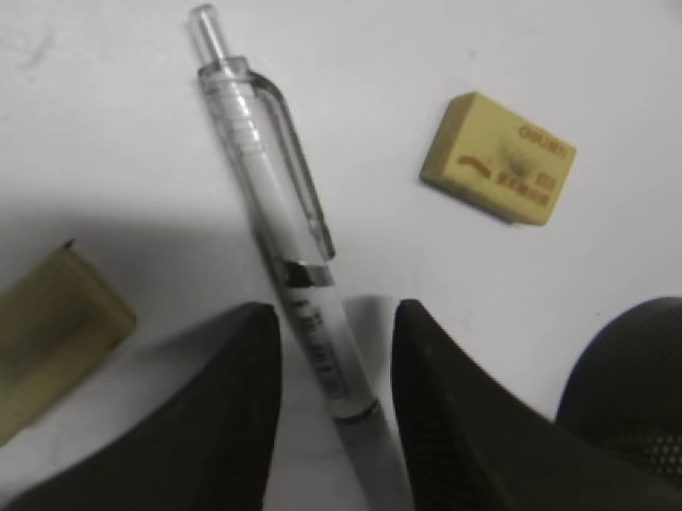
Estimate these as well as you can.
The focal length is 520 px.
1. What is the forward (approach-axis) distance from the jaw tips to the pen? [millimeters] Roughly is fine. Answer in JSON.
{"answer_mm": 7}
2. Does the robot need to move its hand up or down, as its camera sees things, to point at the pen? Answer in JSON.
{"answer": "up"}
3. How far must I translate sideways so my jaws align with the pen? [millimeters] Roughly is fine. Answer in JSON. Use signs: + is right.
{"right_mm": -12}
